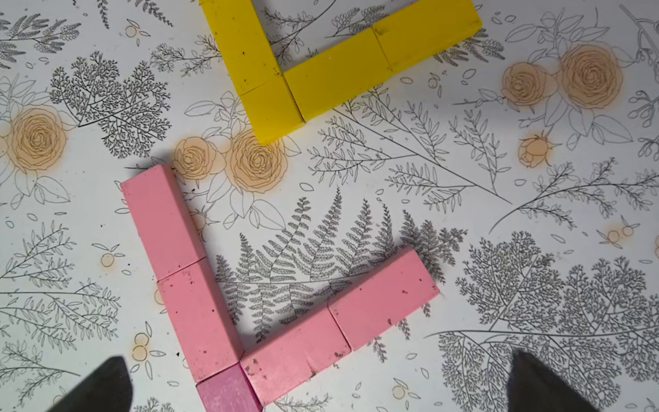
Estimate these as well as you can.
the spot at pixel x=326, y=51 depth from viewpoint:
0.228 m
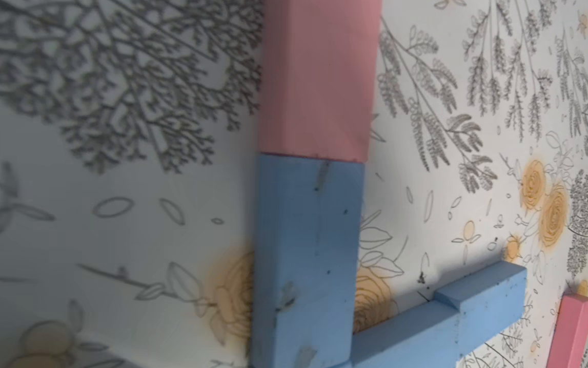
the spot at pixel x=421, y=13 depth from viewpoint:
0.128 m
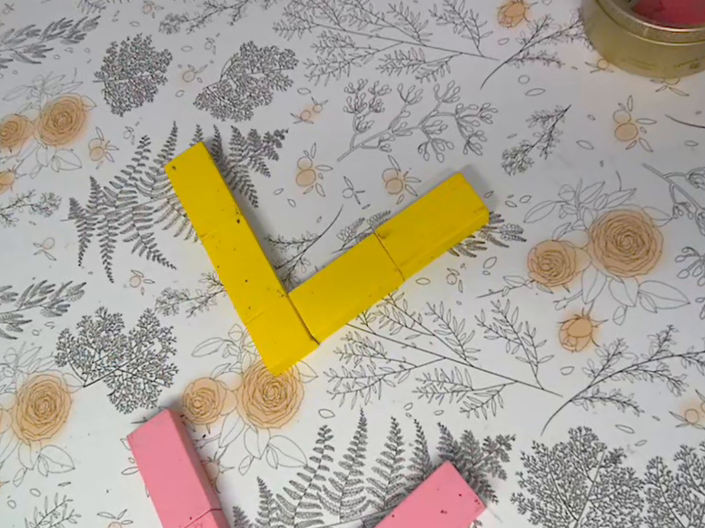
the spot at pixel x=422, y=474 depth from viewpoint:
0.323 m
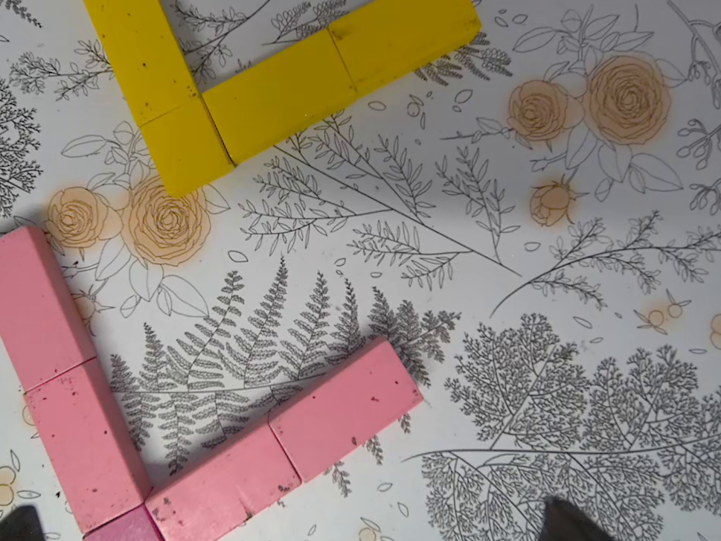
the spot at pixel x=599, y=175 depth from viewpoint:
0.248 m
